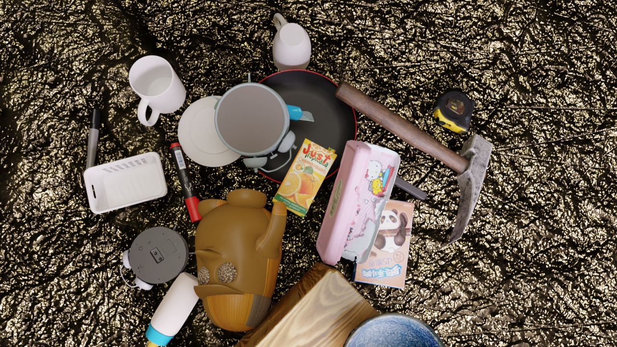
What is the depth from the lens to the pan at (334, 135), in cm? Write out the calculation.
Opposite edges: (261, 174), (426, 193)
Real size across the line of sight ≈ 29.4 cm
Size in pixels = √((426 - 261)² + (193 - 174)²) = 166 px
Focal length ≈ 440 px
Depth = focal length · real size / size in pixels = 440 · 29.4 / 166 = 77.9 cm
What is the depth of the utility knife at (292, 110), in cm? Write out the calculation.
Opposite edges: (216, 102), (313, 116)
Real size across the line of sight ≈ 16.8 cm
Size in pixels = √((313 - 216)² + (116 - 102)²) = 98 px
Depth = focal length · real size / size in pixels = 440 · 16.8 / 98 = 75.4 cm
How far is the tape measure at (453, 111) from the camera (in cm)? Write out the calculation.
Opposite edges: (433, 107), (470, 123)
Real size across the line of sight ≈ 7.4 cm
Size in pixels = √((470 - 433)² + (123 - 107)²) = 40 px
Depth = focal length · real size / size in pixels = 440 · 7.4 / 40 = 81.4 cm
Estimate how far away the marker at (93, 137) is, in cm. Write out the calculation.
Opposite edges: (97, 107), (89, 167)
Real size across the line of sight ≈ 10.9 cm
Size in pixels = √((97 - 89)² + (167 - 107)²) = 61 px
Depth = focal length · real size / size in pixels = 440 · 10.9 / 61 = 78.6 cm
